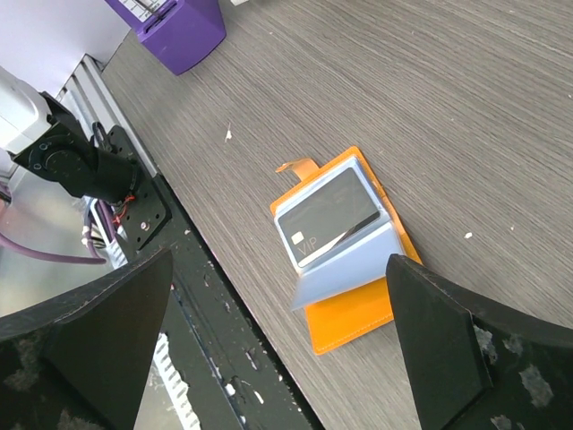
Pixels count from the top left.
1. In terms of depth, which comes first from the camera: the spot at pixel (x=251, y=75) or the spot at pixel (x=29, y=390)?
the spot at pixel (x=29, y=390)
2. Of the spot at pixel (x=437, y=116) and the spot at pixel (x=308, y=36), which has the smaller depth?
the spot at pixel (x=437, y=116)
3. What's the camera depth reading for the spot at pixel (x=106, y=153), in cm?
46.9 cm
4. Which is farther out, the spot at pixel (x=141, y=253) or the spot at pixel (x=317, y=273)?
the spot at pixel (x=141, y=253)
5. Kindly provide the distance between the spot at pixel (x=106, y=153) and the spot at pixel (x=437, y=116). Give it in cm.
37.4 cm
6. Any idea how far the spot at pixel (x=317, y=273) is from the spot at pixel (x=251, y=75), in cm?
25.3 cm
